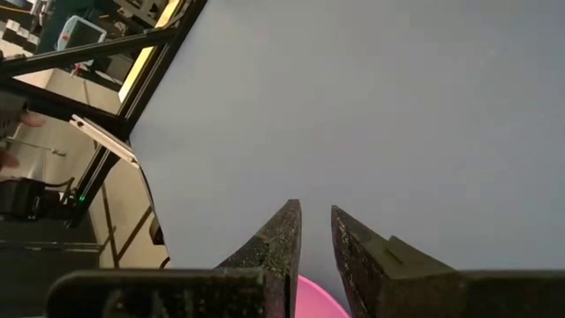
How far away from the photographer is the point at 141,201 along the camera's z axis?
219.8 centimetres

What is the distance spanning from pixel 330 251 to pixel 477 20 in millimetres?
221

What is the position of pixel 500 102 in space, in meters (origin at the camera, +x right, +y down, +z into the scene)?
(0.155, -0.041, 0.202)

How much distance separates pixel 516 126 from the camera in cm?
19.3

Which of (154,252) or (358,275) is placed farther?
(154,252)

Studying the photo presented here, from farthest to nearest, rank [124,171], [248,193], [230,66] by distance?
1. [124,171]
2. [230,66]
3. [248,193]

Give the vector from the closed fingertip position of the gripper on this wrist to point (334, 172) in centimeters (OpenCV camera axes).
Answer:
(3.7, -0.7, 15.8)

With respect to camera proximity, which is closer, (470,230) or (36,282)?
(470,230)

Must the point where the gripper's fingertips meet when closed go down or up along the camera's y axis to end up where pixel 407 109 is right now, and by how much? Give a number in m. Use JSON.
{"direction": "up", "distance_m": 0.061}

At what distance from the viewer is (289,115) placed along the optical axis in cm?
32.2

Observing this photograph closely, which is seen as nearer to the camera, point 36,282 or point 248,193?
point 248,193

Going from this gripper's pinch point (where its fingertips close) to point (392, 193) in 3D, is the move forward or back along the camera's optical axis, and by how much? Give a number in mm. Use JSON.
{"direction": "forward", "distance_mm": 121}

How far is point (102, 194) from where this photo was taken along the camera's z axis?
273.9cm

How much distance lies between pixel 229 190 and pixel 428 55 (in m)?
0.25

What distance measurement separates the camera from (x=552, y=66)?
0.624 feet

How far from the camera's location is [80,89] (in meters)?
2.98

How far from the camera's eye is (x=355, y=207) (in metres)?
0.25

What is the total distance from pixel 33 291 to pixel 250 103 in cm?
248.9

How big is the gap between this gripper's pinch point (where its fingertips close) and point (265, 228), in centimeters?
3.3

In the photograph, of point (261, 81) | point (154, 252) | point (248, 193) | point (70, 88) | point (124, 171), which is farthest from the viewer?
point (70, 88)

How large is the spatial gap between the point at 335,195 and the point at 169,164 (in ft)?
1.00

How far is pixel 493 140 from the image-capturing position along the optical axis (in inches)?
7.84

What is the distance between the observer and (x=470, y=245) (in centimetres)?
19.3

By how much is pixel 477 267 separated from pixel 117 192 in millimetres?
2848

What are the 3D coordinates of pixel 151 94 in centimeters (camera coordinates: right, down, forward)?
(-26.7, -13.4, 57.7)

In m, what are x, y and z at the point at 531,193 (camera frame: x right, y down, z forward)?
(0.158, 0.021, 0.181)

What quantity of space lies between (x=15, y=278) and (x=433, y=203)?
2.70m
